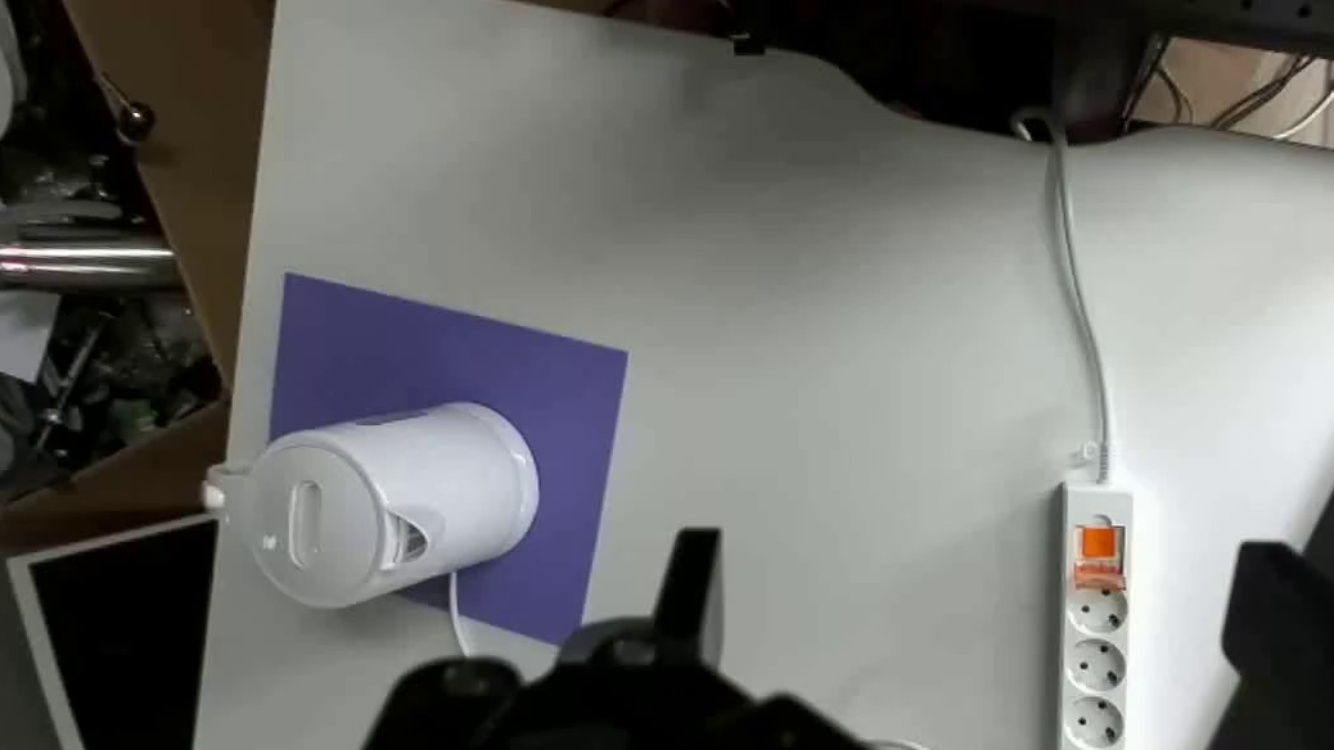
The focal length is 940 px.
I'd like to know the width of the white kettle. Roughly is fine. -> roughly 5 inches
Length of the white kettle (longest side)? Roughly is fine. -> roughly 8 inches
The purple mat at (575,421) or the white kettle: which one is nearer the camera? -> the white kettle
